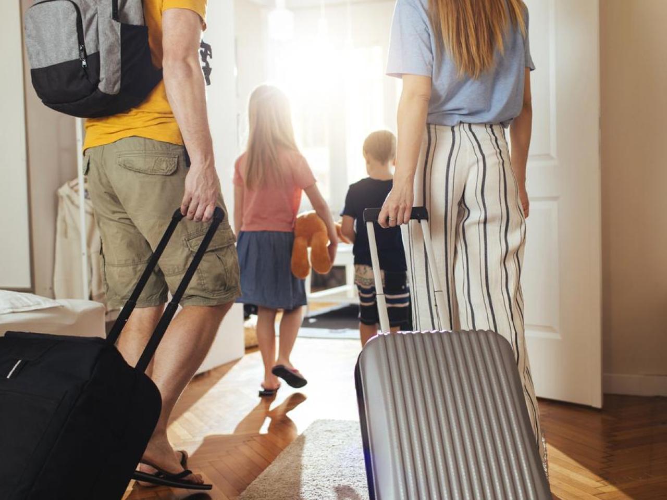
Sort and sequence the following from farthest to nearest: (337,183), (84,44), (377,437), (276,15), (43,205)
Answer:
(337,183) → (276,15) → (43,205) → (84,44) → (377,437)

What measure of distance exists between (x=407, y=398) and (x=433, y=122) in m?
0.72

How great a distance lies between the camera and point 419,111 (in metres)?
1.54

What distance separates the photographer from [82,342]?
3.85ft

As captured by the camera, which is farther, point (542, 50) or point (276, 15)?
point (276, 15)

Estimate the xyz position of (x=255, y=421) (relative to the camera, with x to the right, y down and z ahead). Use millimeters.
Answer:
(-288, 635, 2537)

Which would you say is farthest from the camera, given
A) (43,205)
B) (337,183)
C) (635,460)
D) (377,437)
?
(337,183)

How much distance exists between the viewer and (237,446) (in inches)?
88.3

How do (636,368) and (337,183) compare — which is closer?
(636,368)

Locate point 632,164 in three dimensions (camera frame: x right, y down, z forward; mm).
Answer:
(1221, -348, 2817)

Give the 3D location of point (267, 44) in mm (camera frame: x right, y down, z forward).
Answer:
(-629, -1968, 6554)

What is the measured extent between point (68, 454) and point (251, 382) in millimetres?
2086

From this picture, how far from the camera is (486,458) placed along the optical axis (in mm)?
1163

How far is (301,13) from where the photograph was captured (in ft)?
21.7

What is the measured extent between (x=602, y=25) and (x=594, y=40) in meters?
0.34

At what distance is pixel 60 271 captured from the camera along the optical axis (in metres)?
3.30

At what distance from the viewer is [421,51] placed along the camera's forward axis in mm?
1562

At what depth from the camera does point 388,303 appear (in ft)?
9.76

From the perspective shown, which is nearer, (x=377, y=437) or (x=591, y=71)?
(x=377, y=437)

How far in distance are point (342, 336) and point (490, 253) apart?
2.87 m

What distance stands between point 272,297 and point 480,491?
1.89m

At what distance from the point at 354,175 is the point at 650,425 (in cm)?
429

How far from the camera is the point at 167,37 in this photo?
1552 mm
